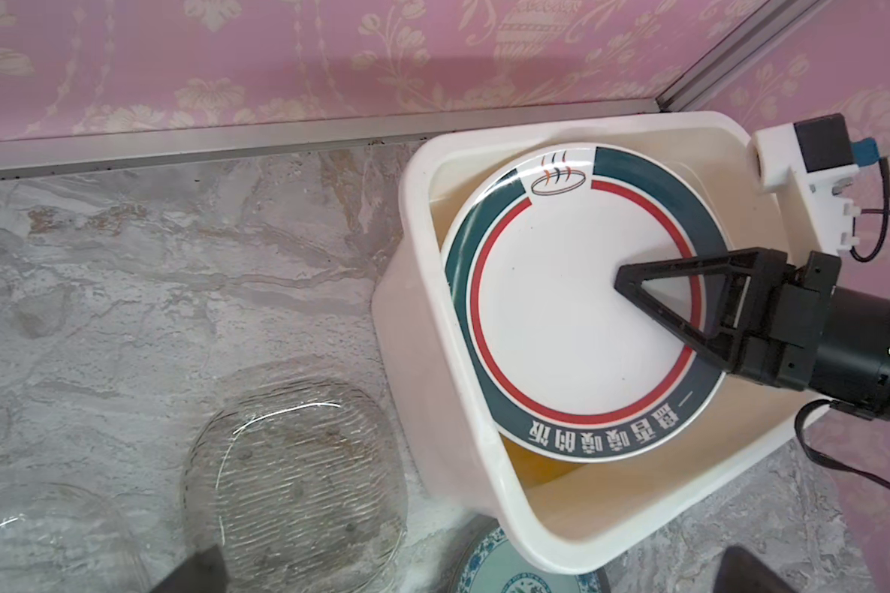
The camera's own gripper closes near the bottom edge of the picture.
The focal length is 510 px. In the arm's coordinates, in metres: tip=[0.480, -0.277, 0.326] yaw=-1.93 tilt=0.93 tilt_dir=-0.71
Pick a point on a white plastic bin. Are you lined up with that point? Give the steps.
White plastic bin: pixel (577, 519)
Spot straight below the gripper: (277, 528)
Gap right in the picture ≈ 0.142 m
Gap up in the picture ≈ 0.006 m
Picture right, in the arm's axes = (cos(yaw), sin(yaw)) = (cos(-1.93), sin(-1.93)) = (-0.352, -0.936)
Picture up, in the arm's axes = (-sin(yaw), cos(yaw)) = (0.936, -0.352)
Move = gap right · picture right + gap up · picture up = 0.142 · (-0.352, -0.936) + 0.006 · (0.936, -0.352) = (-0.044, -0.135) m
Target = tip + move = (0.480, -0.277) + (-0.044, -0.135) = (0.436, -0.412) m
Distance to move = √((-0.044)² + (-0.135)²) = 0.142 m
Lined up (within 0.02 m)? 0.142 ≥ 0.02, so no
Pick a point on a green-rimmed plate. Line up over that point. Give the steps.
Green-rimmed plate: pixel (592, 384)
Spot straight below the gripper: (277, 528)
Gap right in the picture ≈ 0.157 m
Gap up in the picture ≈ 0.077 m
Picture right, in the arm's axes = (cos(yaw), sin(yaw)) = (cos(-1.93), sin(-1.93)) = (-0.352, -0.936)
Picture up, in the arm's axes = (-sin(yaw), cos(yaw)) = (0.936, -0.352)
Move = gap right · picture right + gap up · picture up = 0.157 · (-0.352, -0.936) + 0.077 · (0.936, -0.352) = (0.017, -0.174) m
Target = tip + move = (0.480, -0.277) + (0.017, -0.174) = (0.497, -0.451) m
Distance to move = √(0.017² + (-0.174)²) = 0.175 m
Lined up before the move (within 0.02 m)? 0.175 ≥ 0.02, so no
